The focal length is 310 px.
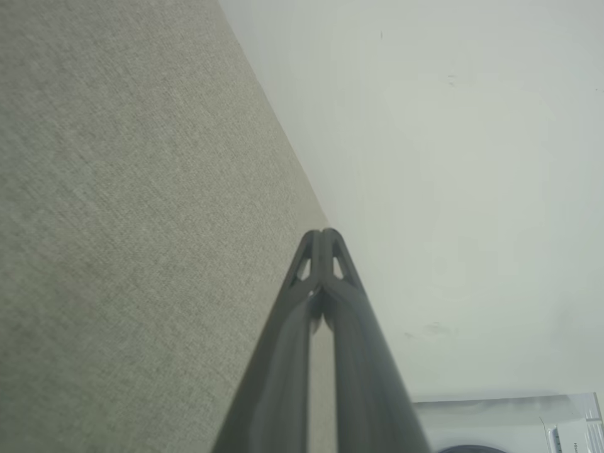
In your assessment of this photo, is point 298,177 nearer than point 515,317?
Yes

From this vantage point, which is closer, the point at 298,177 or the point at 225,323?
the point at 225,323

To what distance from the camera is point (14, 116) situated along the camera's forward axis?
137 millimetres

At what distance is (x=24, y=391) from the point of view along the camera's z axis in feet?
0.41

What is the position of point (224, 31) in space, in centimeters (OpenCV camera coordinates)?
(-8.3, -21.1, 33.5)

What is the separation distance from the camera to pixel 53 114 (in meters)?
0.15

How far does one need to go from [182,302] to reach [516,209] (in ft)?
2.28

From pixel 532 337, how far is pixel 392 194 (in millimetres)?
691

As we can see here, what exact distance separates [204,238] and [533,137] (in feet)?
2.01

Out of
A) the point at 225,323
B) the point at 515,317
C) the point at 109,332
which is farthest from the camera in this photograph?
the point at 515,317

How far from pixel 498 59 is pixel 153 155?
0.55 meters

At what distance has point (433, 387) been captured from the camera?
1.13m

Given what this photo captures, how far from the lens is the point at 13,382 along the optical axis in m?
0.12

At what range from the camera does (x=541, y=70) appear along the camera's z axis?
0.46m

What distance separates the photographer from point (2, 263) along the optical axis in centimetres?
12.5

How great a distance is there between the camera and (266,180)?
32.3 cm

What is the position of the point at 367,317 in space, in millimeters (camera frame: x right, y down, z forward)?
(15, 21, 71)
